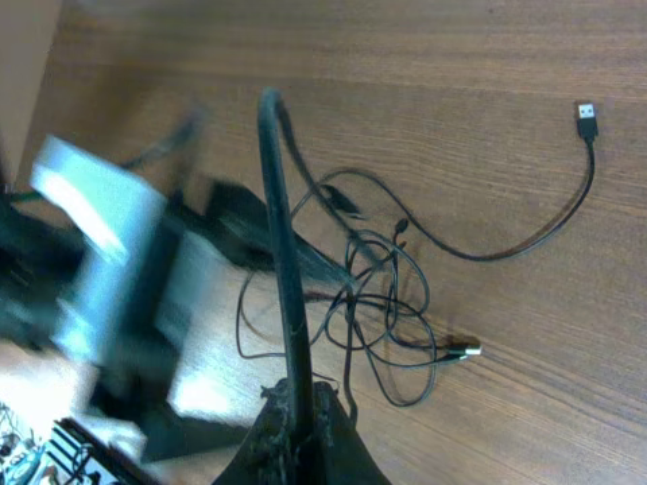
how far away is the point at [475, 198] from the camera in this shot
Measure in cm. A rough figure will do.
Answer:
44
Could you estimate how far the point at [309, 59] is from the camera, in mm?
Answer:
561
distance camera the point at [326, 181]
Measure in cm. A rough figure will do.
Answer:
53
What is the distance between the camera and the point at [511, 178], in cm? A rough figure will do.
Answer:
43
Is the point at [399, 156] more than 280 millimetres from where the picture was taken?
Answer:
yes
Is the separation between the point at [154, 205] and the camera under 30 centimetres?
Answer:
yes
